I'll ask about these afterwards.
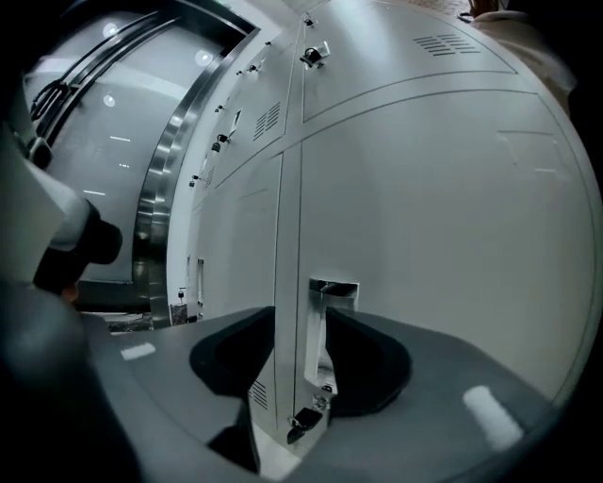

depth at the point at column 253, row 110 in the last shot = 255mm
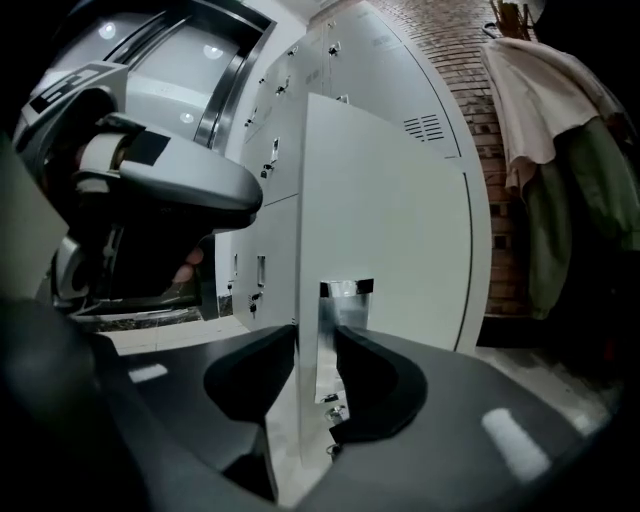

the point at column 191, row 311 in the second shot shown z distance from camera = 648mm
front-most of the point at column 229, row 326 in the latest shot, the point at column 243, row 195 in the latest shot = the point at column 243, row 195 in the latest shot
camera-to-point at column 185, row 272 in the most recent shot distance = 86mm
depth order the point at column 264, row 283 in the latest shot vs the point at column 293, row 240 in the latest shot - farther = the point at column 264, row 283 in the latest shot
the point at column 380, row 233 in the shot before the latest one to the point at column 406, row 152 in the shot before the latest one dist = 61mm
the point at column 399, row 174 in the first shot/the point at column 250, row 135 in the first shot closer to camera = the point at column 399, row 174 in the first shot
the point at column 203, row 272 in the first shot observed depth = 307mm
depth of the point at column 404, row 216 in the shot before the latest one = 77mm
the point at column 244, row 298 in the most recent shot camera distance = 598mm
